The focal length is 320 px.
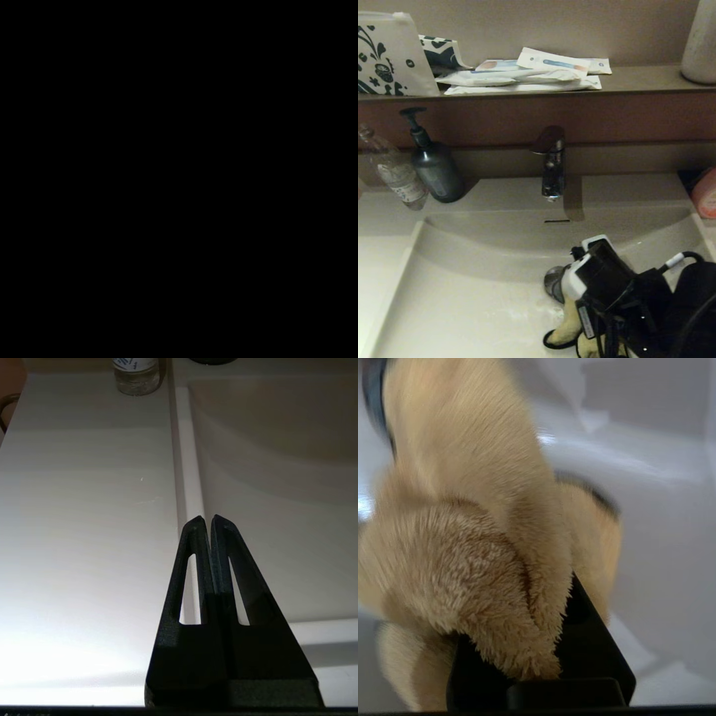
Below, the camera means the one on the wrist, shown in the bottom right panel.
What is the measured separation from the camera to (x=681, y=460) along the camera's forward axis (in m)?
0.186

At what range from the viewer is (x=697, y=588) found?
0.190 m

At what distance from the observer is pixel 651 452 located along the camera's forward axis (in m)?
0.181

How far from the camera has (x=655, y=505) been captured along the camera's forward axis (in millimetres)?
184

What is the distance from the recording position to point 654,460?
0.181 metres

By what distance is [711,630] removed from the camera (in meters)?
0.192

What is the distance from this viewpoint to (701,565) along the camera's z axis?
0.190 metres
